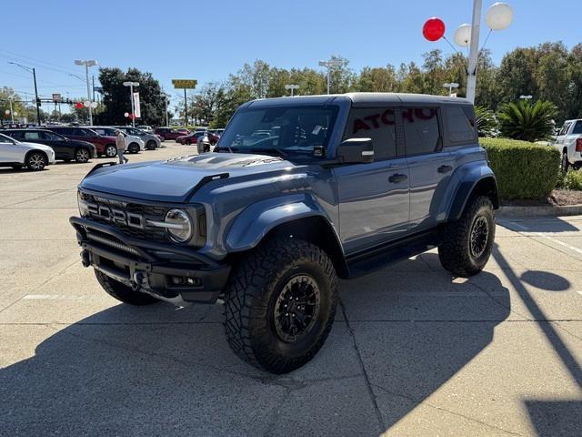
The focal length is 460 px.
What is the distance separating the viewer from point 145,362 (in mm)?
3434

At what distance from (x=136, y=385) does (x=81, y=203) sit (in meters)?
1.50

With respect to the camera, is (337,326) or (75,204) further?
(75,204)

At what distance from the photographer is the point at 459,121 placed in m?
5.15

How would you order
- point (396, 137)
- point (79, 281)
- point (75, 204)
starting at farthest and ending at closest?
point (75, 204) > point (79, 281) > point (396, 137)

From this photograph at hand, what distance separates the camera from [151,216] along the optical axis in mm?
3016

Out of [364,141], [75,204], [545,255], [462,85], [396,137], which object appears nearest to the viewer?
[364,141]

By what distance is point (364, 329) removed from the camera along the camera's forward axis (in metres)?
3.99

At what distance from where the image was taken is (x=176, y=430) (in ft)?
8.73

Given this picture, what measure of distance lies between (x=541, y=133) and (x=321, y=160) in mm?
9995

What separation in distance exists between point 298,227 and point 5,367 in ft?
7.74

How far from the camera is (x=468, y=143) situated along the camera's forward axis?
5.25 metres

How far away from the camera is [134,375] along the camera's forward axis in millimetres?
3252

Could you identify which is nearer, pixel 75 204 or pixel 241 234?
pixel 241 234

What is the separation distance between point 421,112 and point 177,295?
3030mm

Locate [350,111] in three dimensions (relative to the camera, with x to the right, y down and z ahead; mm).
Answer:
(499, -895, 3879)

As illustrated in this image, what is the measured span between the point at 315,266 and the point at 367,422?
1052 mm

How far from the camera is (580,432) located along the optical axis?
8.58 feet

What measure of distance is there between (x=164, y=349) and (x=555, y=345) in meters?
3.09

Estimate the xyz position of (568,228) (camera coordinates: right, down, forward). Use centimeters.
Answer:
(469, 18, 782)

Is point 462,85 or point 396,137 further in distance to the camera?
point 462,85

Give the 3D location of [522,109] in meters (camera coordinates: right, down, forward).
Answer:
(5.75, -2.70, 11.50)

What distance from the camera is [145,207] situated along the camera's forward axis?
3033 mm
